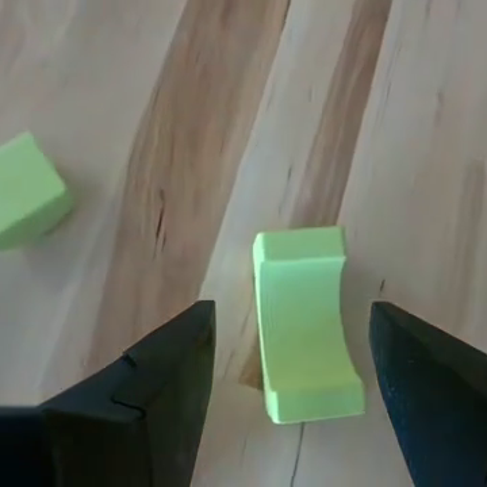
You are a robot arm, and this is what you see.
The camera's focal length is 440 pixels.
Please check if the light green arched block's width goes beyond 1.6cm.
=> Yes
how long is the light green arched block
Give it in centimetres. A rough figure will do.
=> 6
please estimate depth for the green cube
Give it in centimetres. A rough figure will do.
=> 15
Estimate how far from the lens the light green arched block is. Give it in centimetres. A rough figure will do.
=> 15
